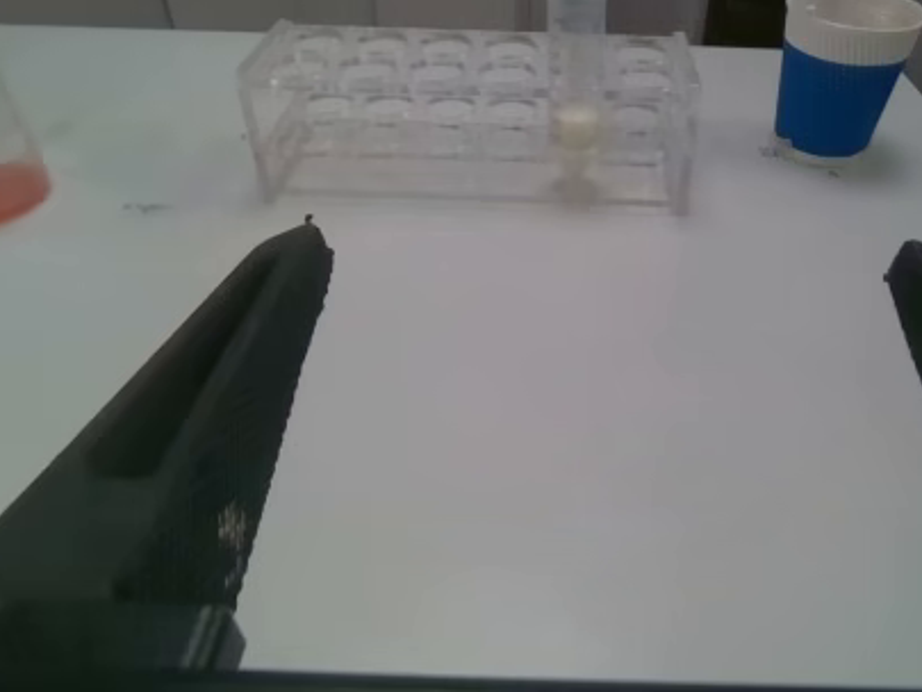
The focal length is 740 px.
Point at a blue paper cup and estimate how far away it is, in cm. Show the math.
Pixel: (843, 58)
Edge pixels: (781, 68), (896, 80)
Apparent size = sqrt((896 - 781)^2 + (80 - 68)^2) = 116 px
Actual size: about 6.4 cm
Depth = focal length * actual size / apparent size = 740 * 6.4 / 116 = 40.8 cm
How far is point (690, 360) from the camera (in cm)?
32.5
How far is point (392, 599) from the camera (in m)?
0.24
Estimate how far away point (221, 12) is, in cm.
138.6
